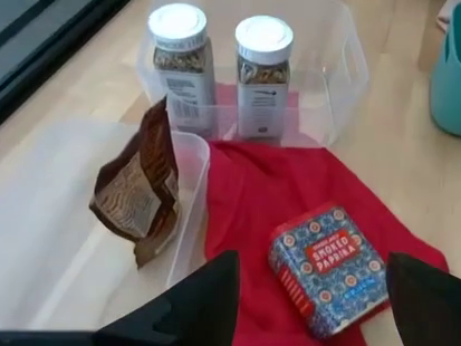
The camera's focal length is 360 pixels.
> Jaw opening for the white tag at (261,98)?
I'd put it at 3.9cm.
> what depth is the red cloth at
About 32.4cm from the camera.
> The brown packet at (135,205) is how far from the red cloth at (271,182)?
approx 12.7cm
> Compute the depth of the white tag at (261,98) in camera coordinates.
Roughly 30.3cm from the viewpoint.
